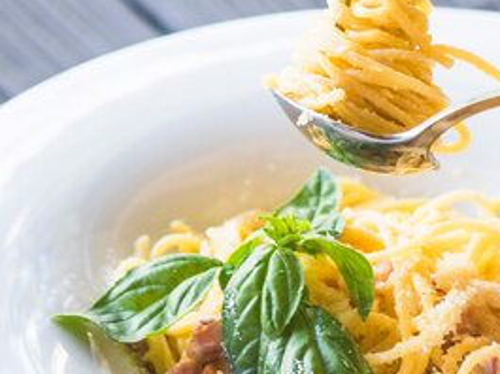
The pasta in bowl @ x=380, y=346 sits 739 millimeters from the camera.
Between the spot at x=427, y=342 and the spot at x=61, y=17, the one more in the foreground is the spot at x=427, y=342.
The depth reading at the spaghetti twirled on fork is 766 millimeters.
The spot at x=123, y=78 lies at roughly 811 millimeters from the camera.
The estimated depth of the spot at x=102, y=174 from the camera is 783 millimeters.
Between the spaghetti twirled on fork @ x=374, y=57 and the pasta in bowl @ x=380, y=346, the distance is 85 millimeters.
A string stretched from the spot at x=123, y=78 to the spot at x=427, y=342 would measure 148 millimeters.
